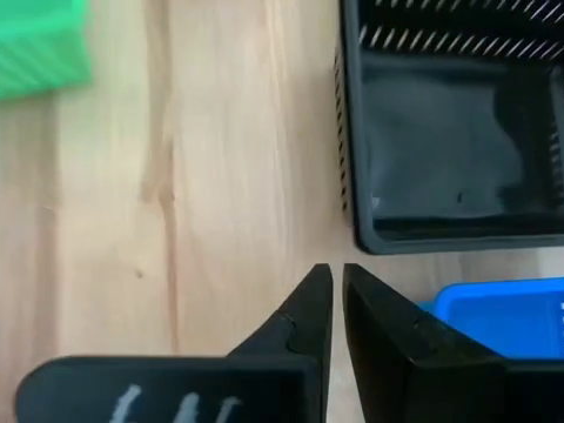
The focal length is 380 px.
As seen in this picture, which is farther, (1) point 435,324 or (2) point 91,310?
(2) point 91,310

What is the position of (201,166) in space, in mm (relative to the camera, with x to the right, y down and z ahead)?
(-36, -20, 173)

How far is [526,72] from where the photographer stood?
0.652ft

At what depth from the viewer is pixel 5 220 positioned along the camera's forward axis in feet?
0.520

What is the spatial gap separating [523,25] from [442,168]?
7.4 centimetres

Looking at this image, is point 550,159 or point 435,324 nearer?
point 435,324

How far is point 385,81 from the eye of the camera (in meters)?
0.187

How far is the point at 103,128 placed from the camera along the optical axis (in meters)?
0.168

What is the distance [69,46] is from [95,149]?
4.8 centimetres

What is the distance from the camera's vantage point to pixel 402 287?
182 mm

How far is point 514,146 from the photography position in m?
0.193

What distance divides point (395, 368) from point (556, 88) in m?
0.211

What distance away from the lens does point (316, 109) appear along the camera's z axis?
185mm

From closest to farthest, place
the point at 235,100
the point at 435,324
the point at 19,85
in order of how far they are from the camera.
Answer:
the point at 435,324
the point at 19,85
the point at 235,100

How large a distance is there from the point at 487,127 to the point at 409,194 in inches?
2.30

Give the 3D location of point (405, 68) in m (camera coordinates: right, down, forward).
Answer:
(0.063, -0.073, 0.190)

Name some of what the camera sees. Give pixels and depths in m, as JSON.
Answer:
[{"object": "blue basket", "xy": [557, 317], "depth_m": 0.187}]

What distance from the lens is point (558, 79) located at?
198 millimetres
